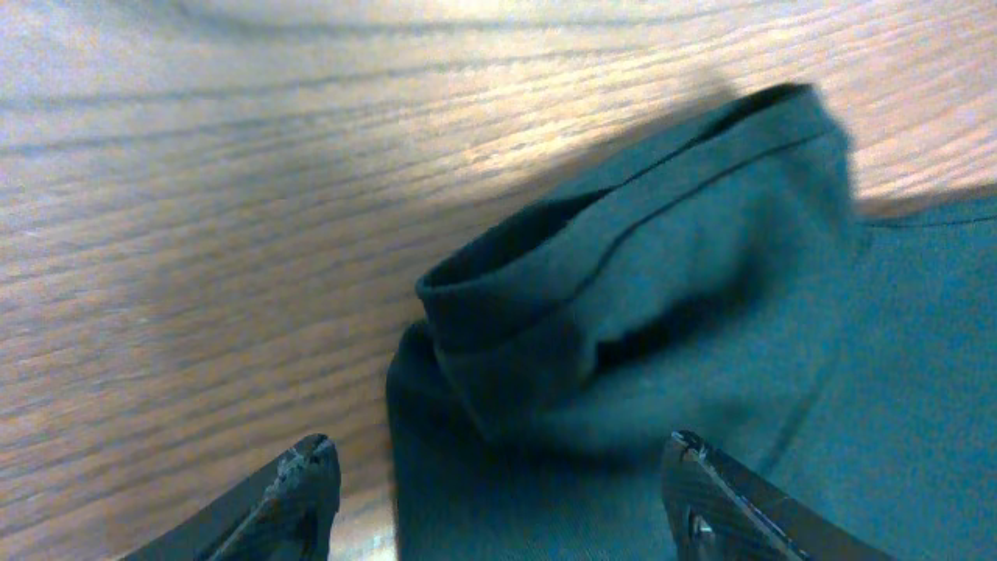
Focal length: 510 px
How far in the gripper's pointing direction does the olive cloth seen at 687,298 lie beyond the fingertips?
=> 73 mm.
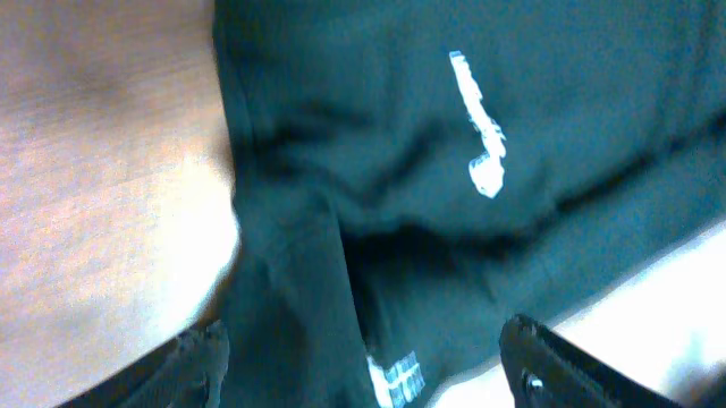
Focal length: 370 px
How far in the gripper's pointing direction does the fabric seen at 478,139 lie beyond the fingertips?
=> 161 mm.
